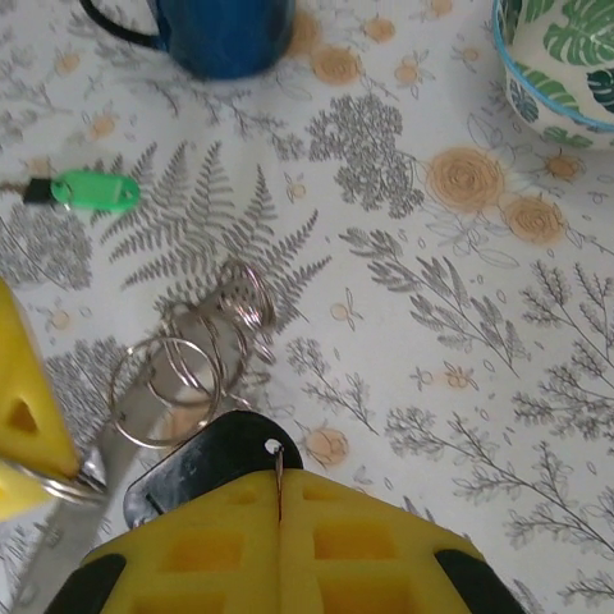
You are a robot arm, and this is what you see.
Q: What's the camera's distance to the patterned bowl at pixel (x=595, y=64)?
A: around 28.0 cm
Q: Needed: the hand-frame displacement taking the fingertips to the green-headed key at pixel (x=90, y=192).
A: left by 10.1 cm / up by 1.2 cm / forward by 20.9 cm
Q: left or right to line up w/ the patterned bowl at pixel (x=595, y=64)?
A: right
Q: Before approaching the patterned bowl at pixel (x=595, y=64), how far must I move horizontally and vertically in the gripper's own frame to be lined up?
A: right by 18.4 cm / up by 7.8 cm
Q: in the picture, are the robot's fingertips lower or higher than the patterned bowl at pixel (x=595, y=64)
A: lower
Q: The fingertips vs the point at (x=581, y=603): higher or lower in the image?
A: higher
